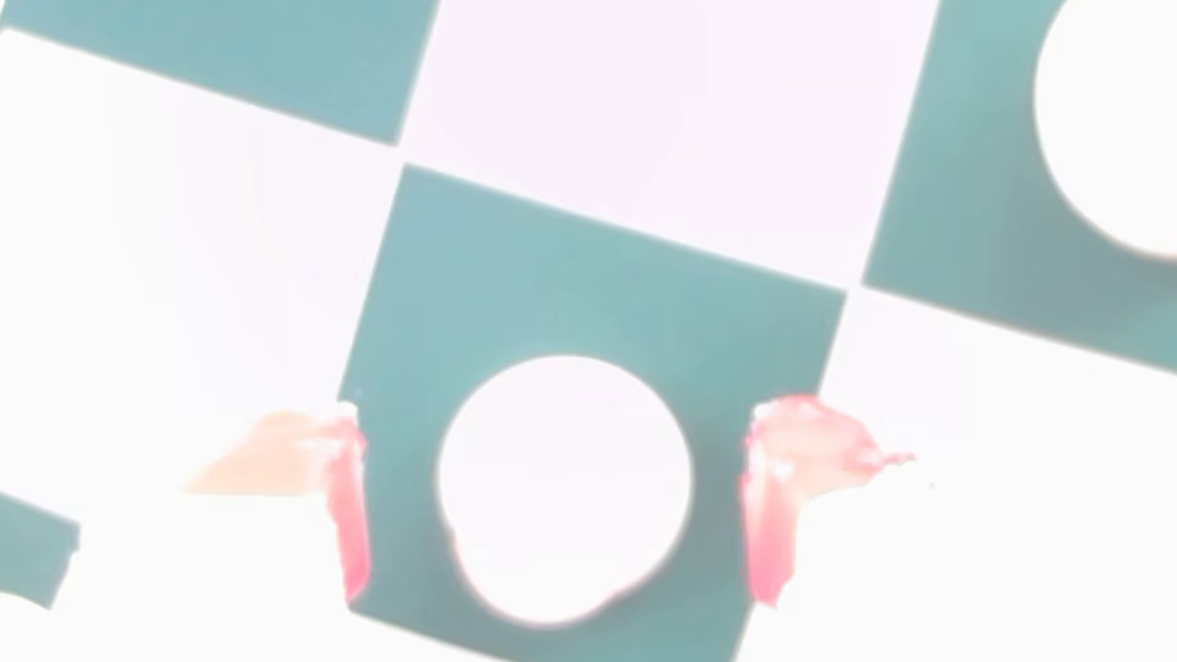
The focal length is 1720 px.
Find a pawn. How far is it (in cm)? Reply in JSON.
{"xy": [565, 486], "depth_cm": 12.8}
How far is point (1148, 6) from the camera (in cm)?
13.0
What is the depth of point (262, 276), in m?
0.138
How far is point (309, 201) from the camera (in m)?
0.138
